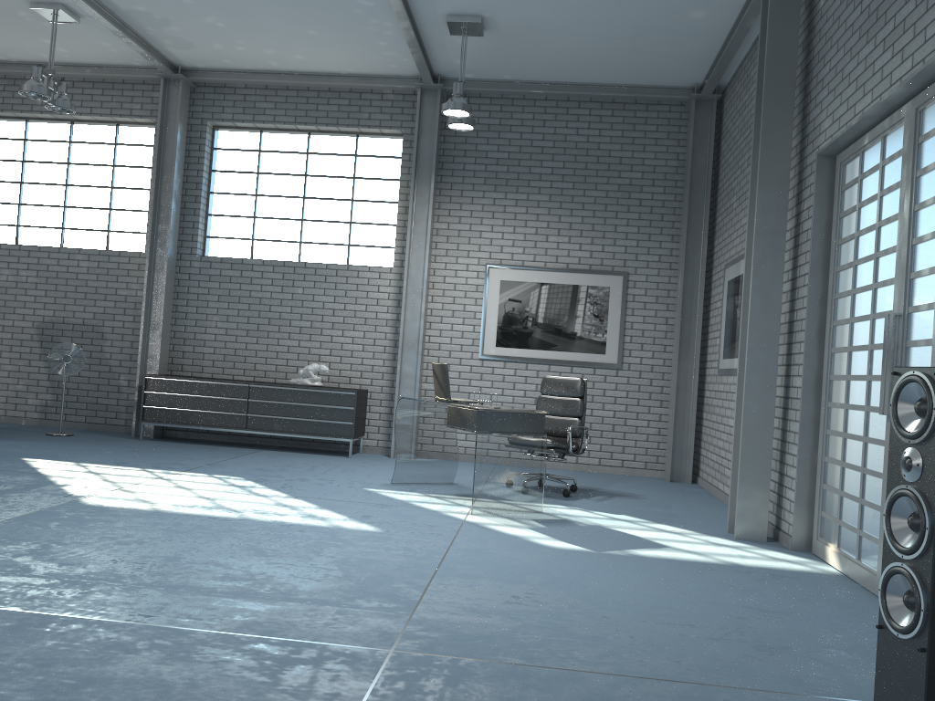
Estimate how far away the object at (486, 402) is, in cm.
568.8
